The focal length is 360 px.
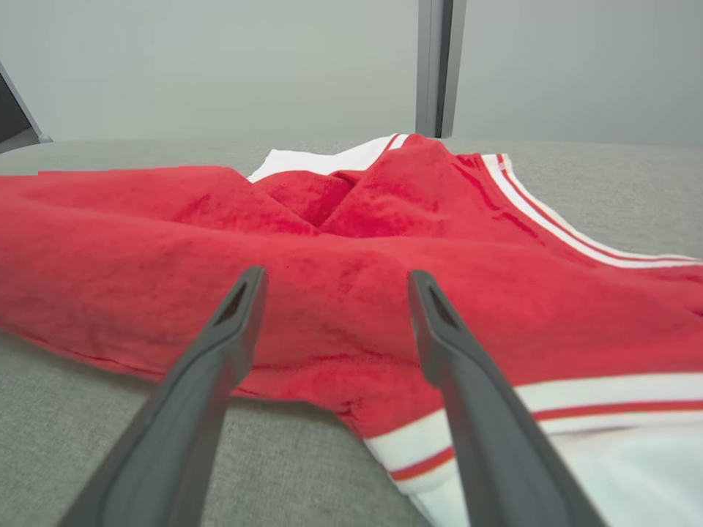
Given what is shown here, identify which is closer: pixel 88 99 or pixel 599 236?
pixel 599 236

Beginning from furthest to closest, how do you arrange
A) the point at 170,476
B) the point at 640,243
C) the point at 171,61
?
the point at 171,61
the point at 640,243
the point at 170,476

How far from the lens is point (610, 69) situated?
0.506 meters

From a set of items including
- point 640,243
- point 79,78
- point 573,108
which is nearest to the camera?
point 640,243

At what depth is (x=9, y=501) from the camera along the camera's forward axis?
4.94 inches

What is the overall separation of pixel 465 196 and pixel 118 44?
31.97 inches

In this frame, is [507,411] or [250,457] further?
[250,457]

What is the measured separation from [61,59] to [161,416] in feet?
3.406

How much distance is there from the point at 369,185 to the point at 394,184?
18 mm

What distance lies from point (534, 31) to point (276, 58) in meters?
0.414

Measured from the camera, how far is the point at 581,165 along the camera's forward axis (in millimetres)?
283

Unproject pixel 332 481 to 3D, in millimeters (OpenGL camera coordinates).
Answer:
(-7, -76, -124)

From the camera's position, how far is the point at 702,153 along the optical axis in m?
0.301

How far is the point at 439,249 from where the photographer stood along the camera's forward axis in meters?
0.143

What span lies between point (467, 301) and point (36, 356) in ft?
0.686

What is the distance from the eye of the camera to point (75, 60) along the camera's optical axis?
741 millimetres

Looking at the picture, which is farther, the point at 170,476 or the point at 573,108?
the point at 573,108

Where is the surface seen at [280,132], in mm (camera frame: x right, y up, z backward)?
(-144, 264, -714)

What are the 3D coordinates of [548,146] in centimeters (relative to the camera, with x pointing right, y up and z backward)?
(18.0, 10.8, -32.9)

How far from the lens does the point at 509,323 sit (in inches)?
5.07

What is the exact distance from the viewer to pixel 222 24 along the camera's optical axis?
0.612 m

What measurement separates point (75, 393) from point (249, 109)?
2.178 feet

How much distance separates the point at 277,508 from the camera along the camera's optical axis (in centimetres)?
12.0
